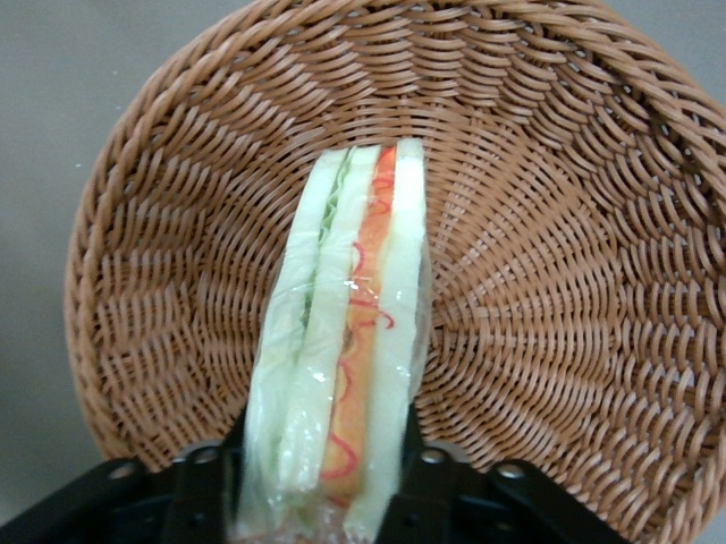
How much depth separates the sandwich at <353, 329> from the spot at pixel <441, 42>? ~1.5 in
